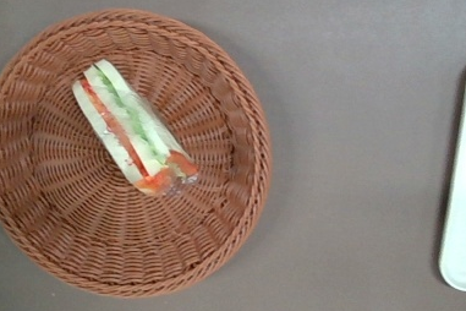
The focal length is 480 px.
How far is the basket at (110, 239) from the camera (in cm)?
47.8
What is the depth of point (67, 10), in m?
0.506
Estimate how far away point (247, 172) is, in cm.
48.2
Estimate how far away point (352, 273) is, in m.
0.538
